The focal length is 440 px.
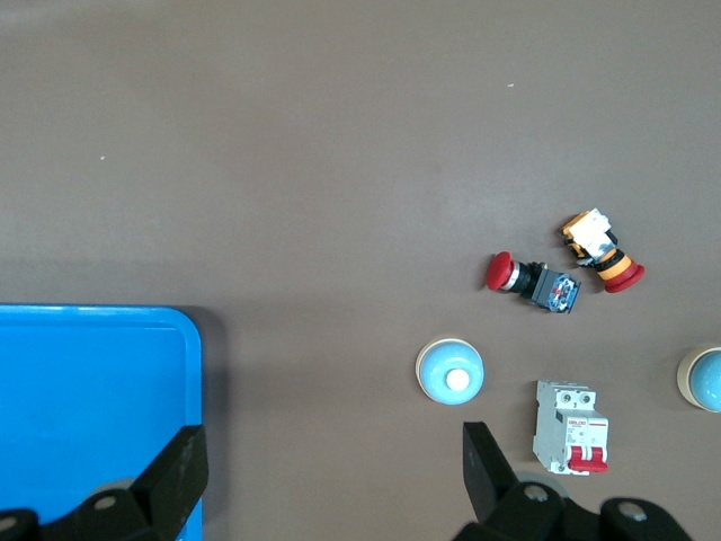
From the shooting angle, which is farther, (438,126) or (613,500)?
(438,126)

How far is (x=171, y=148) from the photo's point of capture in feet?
1.393

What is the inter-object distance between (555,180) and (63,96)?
490 millimetres

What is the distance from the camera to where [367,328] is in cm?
43.1

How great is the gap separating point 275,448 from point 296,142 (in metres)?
0.303

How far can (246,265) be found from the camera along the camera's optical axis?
42.8 centimetres

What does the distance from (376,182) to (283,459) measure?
0.290 meters

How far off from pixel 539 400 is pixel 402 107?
0.316m

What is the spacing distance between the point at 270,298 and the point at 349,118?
19.1 cm

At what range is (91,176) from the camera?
425 millimetres

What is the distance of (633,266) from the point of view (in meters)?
0.399

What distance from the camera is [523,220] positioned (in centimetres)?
42.7

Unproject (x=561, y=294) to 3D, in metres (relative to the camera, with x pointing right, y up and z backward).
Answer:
(0.184, -0.021, -0.402)

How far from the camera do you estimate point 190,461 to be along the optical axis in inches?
5.33

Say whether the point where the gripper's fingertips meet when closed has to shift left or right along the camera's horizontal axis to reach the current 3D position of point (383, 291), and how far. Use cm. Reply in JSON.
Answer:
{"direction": "right", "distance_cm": 3.1}

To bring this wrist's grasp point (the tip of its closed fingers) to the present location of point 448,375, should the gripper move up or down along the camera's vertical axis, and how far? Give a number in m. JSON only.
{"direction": "down", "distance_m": 0.033}

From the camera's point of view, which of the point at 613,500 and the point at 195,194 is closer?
the point at 613,500

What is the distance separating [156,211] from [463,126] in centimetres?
31.2

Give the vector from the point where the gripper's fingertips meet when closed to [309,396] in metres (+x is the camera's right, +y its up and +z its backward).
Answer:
(-0.042, -0.063, -0.269)

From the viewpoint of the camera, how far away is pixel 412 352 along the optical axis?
1.417 feet

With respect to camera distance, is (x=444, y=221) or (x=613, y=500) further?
(x=444, y=221)

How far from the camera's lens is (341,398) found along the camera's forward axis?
433 millimetres

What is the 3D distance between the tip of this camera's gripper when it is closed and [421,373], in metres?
0.255

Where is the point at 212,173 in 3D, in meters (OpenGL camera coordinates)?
(-0.147, 0.097, -0.425)

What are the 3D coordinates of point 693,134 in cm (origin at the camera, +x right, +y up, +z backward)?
(32.5, 13.5, -42.4)
